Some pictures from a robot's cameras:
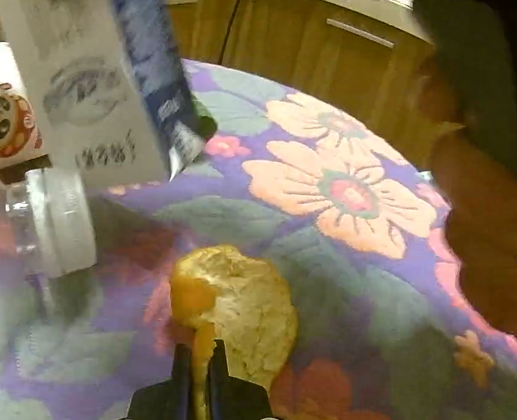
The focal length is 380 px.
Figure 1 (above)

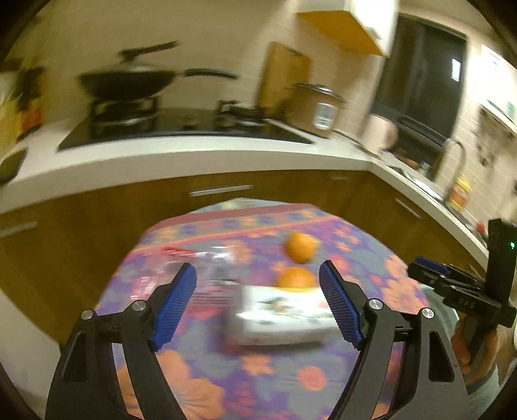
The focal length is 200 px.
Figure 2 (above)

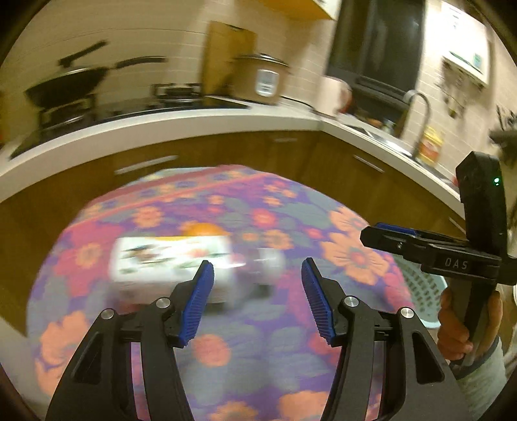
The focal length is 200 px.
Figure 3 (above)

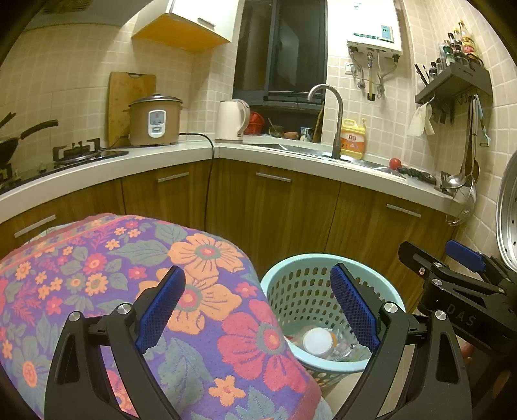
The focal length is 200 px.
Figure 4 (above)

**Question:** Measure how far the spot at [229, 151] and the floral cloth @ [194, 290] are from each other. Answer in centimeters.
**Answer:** Approx. 66.8 cm

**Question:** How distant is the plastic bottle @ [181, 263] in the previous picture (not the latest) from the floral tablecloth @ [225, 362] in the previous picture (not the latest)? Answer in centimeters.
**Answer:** Approx. 10.6 cm

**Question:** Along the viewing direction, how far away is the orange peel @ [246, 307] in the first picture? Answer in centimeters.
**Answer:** Approx. 12.5 cm

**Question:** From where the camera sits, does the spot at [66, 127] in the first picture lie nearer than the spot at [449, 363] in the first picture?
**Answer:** Yes

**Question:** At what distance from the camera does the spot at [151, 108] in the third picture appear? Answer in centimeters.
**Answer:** Approx. 38.7 cm

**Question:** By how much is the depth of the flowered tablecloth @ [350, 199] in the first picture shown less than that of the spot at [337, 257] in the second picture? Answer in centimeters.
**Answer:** 12.9 cm

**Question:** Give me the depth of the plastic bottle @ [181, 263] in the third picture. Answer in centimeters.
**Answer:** Approx. 16.2 cm

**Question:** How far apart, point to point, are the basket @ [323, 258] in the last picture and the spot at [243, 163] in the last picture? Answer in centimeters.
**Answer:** Approx. 52.5 cm

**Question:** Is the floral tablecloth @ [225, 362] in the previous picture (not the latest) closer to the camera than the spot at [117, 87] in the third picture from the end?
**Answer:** Yes

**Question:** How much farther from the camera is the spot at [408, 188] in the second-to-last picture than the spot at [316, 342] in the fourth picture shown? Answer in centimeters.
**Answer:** 42.6 cm

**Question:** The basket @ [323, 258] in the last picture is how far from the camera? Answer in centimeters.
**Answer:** Approx. 40.2 cm

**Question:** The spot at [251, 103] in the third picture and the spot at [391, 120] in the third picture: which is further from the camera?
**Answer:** The spot at [391, 120] in the third picture

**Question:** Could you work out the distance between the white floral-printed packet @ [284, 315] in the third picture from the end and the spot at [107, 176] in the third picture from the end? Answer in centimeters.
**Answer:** Approx. 32.5 cm

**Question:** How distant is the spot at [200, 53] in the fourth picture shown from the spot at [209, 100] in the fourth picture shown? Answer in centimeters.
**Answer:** Approx. 38.9 cm

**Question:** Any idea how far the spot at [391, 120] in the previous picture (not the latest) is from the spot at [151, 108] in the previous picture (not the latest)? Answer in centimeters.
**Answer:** Approx. 136.4 cm

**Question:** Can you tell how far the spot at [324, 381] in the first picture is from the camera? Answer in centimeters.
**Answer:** Approx. 13.6 cm

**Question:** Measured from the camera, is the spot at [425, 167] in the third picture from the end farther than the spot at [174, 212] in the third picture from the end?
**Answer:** Yes

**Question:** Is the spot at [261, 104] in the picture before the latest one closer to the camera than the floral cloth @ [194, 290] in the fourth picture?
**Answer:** No

